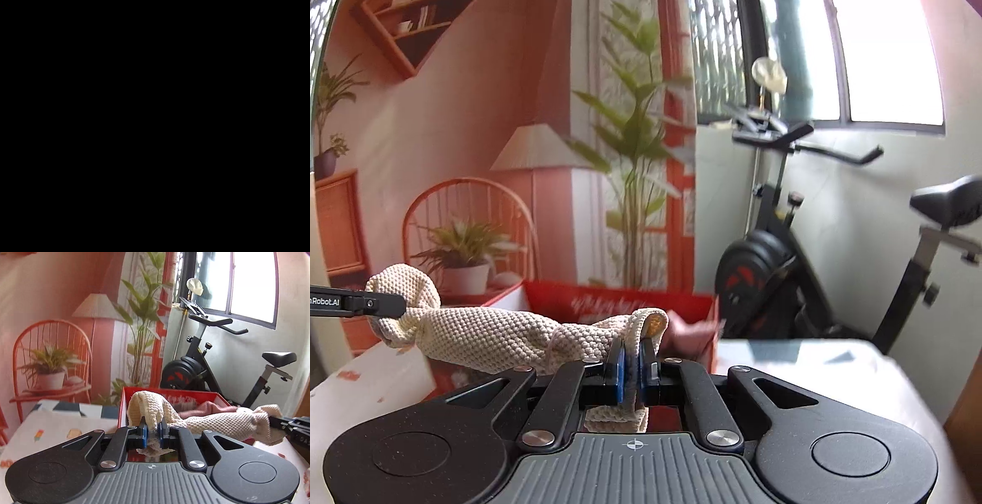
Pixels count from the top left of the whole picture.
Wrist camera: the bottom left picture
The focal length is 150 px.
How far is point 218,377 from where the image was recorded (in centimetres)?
129.5

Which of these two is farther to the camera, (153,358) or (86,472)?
(153,358)

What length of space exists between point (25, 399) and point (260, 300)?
1.851 m

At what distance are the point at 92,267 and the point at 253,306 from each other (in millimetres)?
1328

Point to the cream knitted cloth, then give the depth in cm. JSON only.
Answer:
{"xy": [213, 425], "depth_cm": 16.1}

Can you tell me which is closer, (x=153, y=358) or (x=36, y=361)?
(x=36, y=361)

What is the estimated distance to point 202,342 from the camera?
1.180 m

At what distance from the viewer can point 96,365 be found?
2.443 ft

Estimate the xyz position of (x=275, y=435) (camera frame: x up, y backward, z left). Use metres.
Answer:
(-0.088, -0.169, -0.192)

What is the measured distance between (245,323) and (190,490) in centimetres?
131.9

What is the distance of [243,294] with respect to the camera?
3.621ft

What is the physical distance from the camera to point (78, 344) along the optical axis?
2.110 feet

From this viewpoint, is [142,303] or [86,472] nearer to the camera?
[86,472]

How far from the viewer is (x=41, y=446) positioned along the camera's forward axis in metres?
0.286

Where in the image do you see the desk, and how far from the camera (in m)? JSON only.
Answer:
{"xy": [54, 427], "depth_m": 0.369}

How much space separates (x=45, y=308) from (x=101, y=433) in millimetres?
667

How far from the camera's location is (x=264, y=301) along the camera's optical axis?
3.150 feet

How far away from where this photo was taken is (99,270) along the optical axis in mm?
548

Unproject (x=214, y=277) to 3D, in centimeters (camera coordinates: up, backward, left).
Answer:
(111.6, -129.4, -66.3)

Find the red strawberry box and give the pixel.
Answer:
[123, 407]
